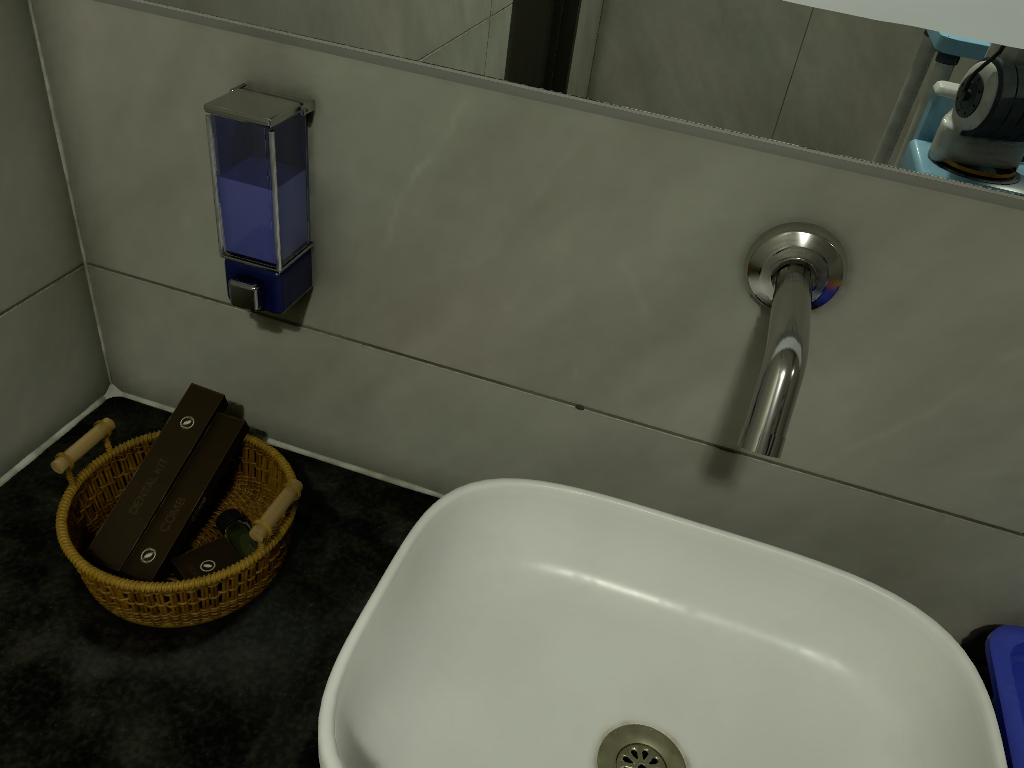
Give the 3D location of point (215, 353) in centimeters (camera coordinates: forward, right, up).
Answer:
(85.9, -30.9, 3.2)

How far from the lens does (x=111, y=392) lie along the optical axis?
0.934 meters

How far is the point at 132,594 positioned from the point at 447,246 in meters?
0.385

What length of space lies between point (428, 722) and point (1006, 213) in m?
0.551

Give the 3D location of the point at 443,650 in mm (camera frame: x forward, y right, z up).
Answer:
(681, -57, -220)

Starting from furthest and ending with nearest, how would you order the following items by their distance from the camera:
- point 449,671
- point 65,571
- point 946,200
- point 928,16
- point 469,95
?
point 65,571
point 449,671
point 469,95
point 946,200
point 928,16

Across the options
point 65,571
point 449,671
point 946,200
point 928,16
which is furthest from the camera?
point 65,571

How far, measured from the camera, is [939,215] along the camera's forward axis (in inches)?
22.39

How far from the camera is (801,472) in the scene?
0.720 meters

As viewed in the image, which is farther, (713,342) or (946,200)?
(713,342)

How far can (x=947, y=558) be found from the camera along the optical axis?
2.369ft

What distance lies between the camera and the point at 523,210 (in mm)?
662

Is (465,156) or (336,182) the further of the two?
(336,182)

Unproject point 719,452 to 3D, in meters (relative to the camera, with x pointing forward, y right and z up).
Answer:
(0.734, 0.185, -0.061)

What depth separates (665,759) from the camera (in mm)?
643

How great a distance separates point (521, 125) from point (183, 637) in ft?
1.667

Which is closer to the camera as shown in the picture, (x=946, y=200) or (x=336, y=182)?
(x=946, y=200)

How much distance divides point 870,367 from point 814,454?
0.318 feet

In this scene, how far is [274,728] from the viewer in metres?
0.649

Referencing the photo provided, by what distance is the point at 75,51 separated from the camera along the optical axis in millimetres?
708

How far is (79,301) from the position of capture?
85.1cm

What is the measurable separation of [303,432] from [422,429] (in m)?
0.145

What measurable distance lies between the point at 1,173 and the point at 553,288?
0.489 m
